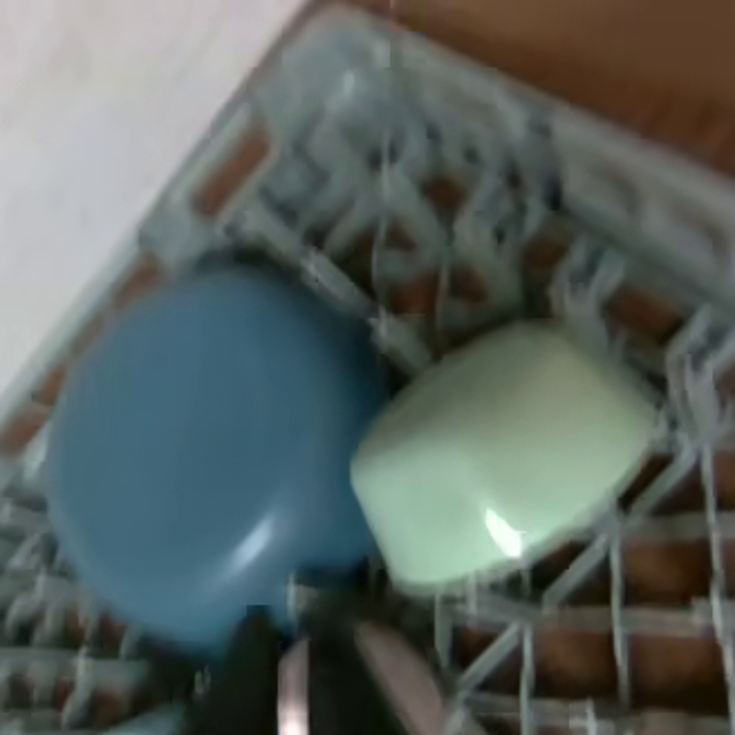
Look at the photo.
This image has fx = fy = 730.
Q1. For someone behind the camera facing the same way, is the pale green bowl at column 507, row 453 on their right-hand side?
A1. yes

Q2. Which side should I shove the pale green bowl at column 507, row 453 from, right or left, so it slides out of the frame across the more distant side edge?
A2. right

